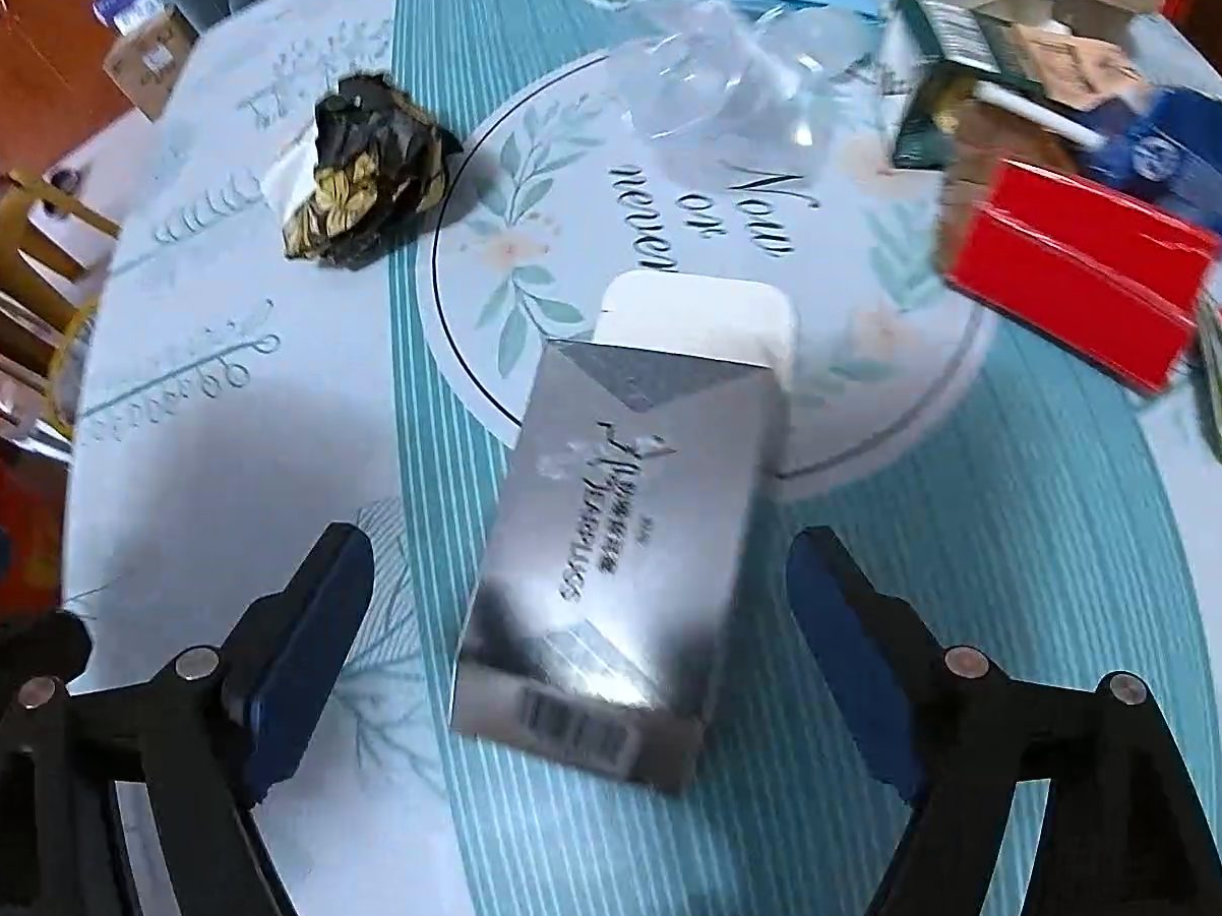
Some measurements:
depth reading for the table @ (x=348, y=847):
154 mm.
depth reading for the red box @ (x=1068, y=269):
150 mm.
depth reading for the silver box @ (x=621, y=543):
142 mm.
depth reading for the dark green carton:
175 mm.
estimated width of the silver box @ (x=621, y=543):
61 mm.
